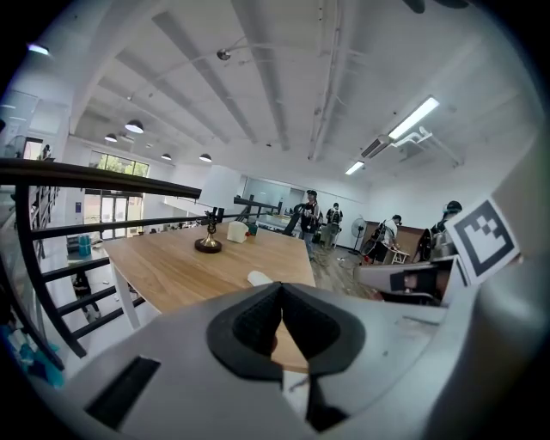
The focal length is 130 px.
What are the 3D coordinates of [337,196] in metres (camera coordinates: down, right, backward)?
(-0.952, 2.473, -4.977)

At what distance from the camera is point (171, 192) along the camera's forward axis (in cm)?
65.7

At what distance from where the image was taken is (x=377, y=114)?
185.4 cm

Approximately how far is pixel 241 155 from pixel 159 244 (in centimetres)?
566.0

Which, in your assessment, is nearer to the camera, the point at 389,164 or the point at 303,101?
the point at 303,101

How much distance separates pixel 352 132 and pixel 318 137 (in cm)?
98.0

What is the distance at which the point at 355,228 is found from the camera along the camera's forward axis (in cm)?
481.0

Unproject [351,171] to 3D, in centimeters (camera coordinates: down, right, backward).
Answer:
(-161.6, 248.8, -385.9)

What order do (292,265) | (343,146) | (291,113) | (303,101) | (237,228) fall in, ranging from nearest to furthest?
1. (292,265)
2. (237,228)
3. (303,101)
4. (291,113)
5. (343,146)

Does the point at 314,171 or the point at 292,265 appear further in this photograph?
the point at 314,171

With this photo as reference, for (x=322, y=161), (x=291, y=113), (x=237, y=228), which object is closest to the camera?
(x=237, y=228)

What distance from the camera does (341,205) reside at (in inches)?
195.69

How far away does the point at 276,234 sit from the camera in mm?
1291

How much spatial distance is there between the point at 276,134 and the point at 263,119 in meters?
0.780

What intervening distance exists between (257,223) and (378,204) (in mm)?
4669

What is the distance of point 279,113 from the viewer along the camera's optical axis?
3075 millimetres

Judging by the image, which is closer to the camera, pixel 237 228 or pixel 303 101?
pixel 237 228

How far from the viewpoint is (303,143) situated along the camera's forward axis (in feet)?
14.122

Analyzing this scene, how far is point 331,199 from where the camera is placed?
5.007 metres

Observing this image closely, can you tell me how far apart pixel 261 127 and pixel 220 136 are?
189.1cm

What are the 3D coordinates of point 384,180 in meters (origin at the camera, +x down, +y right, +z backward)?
(-1.499, 4.072, -3.967)

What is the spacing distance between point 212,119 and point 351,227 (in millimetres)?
6708

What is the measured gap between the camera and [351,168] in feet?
11.833
